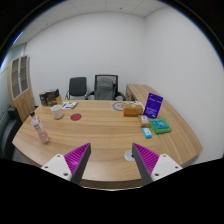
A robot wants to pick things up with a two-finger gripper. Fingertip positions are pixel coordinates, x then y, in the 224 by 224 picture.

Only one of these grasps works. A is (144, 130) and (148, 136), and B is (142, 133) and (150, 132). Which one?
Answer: B

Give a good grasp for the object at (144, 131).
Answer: [[142, 136], [152, 135]]

